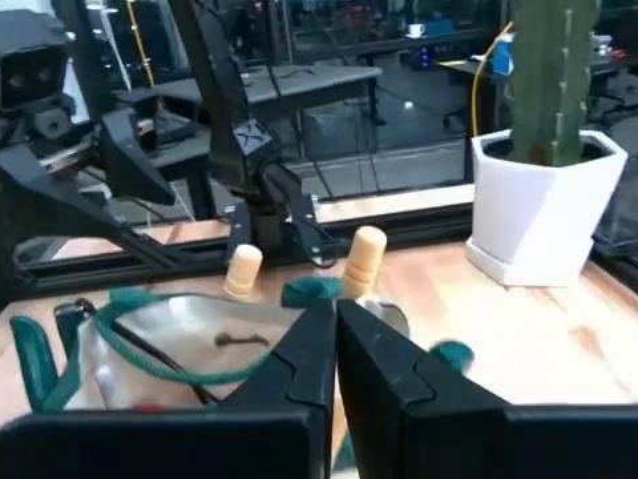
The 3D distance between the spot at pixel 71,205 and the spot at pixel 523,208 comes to 389 mm.
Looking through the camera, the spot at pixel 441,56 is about 3365 mm away.
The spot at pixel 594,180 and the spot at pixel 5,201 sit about 466 mm from each other.
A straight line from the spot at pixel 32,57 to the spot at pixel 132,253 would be 335 mm long.
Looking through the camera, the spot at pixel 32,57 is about 243 mm away.
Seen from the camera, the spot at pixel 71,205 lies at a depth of 243 mm.
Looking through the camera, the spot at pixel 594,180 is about 402 mm away.
